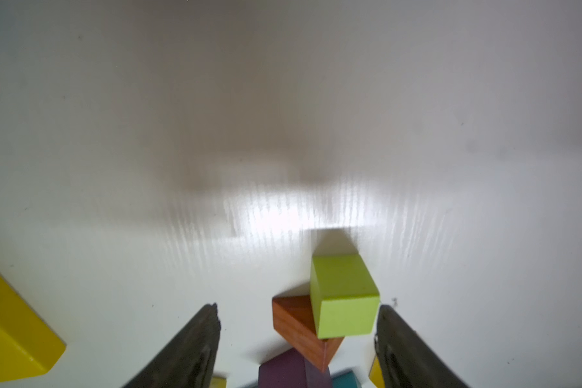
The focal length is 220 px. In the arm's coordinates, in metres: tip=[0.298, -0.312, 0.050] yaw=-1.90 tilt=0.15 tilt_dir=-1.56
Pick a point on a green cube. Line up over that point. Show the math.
Green cube: at (344, 290)
Where the gripper would land: (288, 259)
Offset right in the picture ≈ 0.026 m
Offset up in the picture ≈ -0.001 m
Picture right, in the arm's axes = (cos(yaw), sin(yaw)) = (cos(-1.90), sin(-1.90)) = (-0.323, -0.946)
Picture up, in the arm's axes = (-sin(yaw), cos(yaw)) = (0.946, -0.323)
Move = offset right · picture right + offset up · picture up = 0.026 · (-0.323, -0.946) + (-0.001) · (0.946, -0.323) = (-0.009, -0.024) m
Target = tip + move = (0.298, -0.312) + (-0.009, -0.024) = (0.289, -0.336) m
Length of the move = √((-0.009)² + (-0.024)²) = 0.026 m
Lined up already (within 0.02 m)? 0.026 ≥ 0.02, so no
